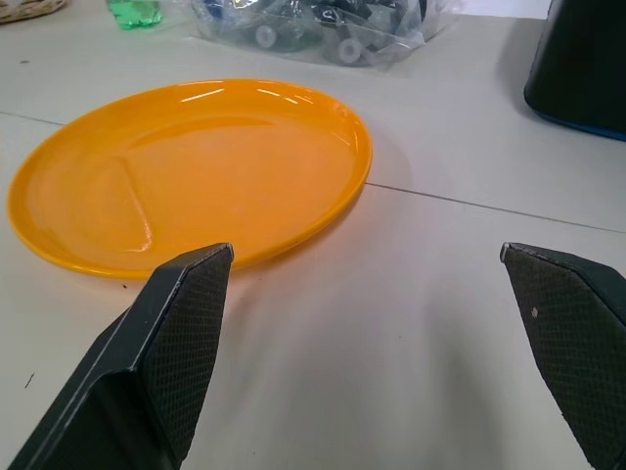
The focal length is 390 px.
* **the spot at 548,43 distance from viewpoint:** 0.256 m
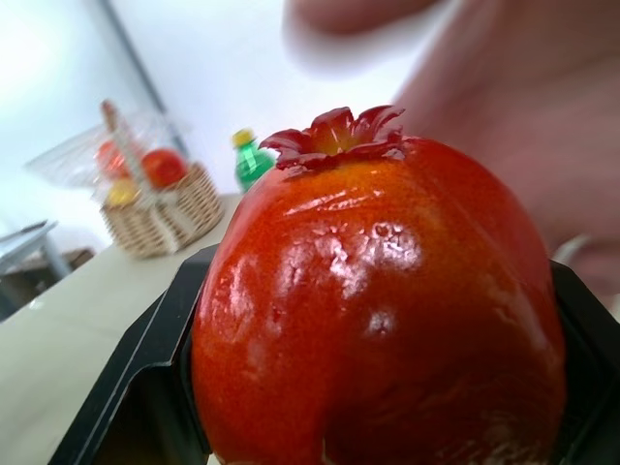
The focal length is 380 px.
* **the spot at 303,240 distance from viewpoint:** 0.056 m
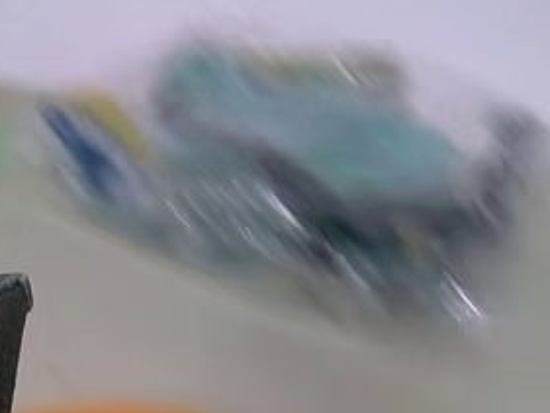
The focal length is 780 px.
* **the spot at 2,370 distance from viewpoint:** 0.088 m
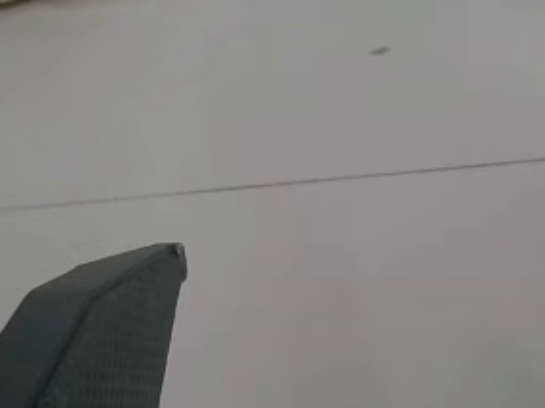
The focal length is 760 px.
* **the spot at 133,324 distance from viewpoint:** 0.087 m
